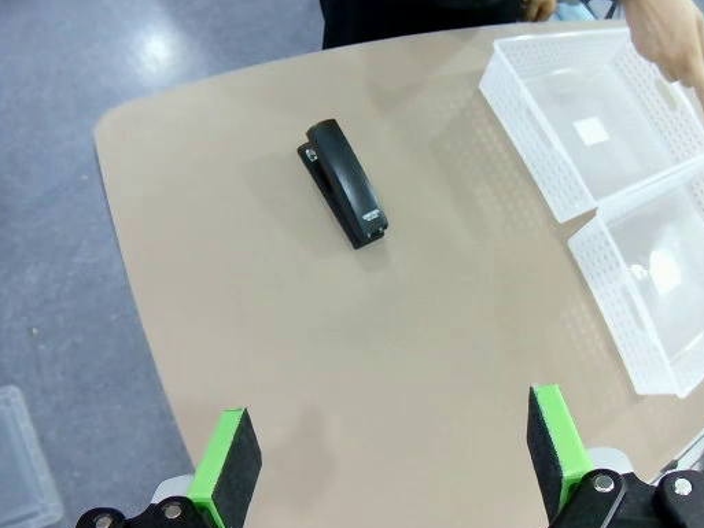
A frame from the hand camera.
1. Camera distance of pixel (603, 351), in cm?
~49.1 centimeters
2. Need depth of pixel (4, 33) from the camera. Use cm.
~149.0 centimeters
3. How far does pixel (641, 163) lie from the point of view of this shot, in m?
~0.591 meters
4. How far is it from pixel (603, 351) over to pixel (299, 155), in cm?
~38.4 centimeters
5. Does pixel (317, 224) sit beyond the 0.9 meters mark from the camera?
no
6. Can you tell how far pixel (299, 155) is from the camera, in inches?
~19.1 inches
